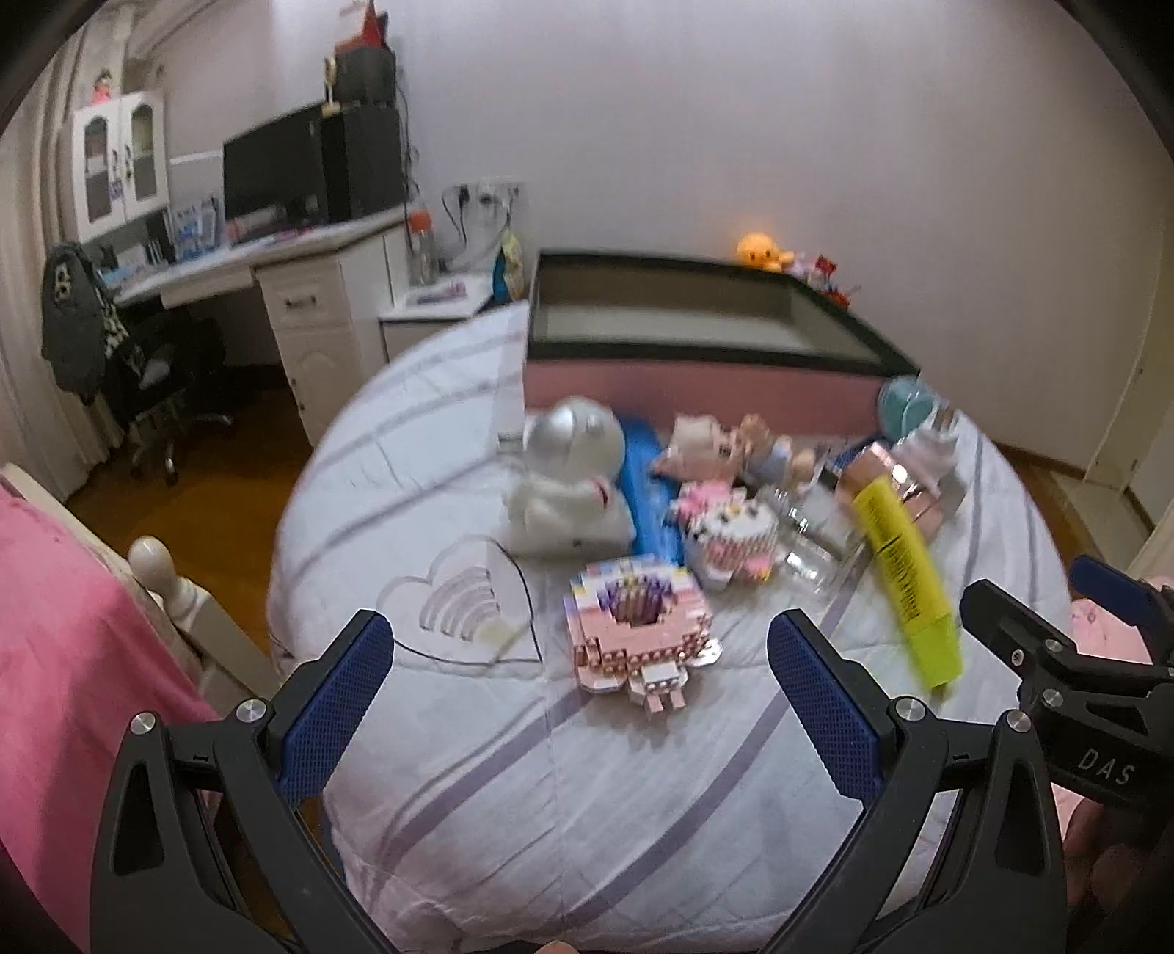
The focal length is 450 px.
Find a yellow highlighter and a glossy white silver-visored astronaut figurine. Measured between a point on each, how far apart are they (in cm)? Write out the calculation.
Yellow highlighter: at (923, 607), depth ≈ 15.3 cm
Glossy white silver-visored astronaut figurine: at (569, 505), depth ≈ 17.0 cm
Gap across the image ≈ 16.5 cm
Depth gap = 17.0 - 15.3 = 1.7 cm
Distance = √(gap across the image² + depth gap²) = √(16.5² + 1.7²) = 16.6 cm
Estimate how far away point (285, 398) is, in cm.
167.1
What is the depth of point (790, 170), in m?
1.075
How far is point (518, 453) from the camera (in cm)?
24.9
